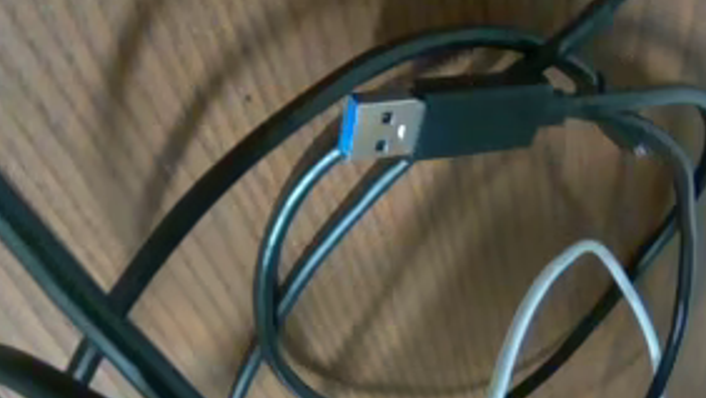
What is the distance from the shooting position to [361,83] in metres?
0.162

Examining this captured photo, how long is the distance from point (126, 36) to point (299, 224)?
0.199 feet

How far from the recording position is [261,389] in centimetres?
22.1

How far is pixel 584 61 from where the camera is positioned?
0.618 ft

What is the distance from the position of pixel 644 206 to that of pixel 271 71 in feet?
0.410

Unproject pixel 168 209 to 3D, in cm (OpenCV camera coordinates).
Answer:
(-3.9, 0.2, 17.1)

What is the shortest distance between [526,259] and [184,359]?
0.098m

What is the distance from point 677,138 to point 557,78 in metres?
0.054

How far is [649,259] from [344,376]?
9.7cm

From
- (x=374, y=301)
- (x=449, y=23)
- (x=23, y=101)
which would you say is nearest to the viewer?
(x=23, y=101)

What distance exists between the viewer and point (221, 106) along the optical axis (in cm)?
16.0

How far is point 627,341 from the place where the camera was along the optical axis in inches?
11.02

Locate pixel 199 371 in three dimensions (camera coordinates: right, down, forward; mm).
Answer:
(-40, 45, 206)

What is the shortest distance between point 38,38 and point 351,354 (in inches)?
4.88

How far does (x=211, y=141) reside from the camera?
164mm

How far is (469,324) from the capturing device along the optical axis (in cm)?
23.8

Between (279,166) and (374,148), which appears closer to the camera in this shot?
(374,148)

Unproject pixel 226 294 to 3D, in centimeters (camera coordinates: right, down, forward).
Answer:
(-3.0, 2.3, 19.3)

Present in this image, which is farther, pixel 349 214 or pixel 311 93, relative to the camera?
pixel 349 214

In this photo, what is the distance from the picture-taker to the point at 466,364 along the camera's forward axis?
0.251 m

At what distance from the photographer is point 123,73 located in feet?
0.486

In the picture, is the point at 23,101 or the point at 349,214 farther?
the point at 349,214

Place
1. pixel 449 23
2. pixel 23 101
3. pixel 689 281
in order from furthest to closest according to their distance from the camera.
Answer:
pixel 689 281
pixel 449 23
pixel 23 101
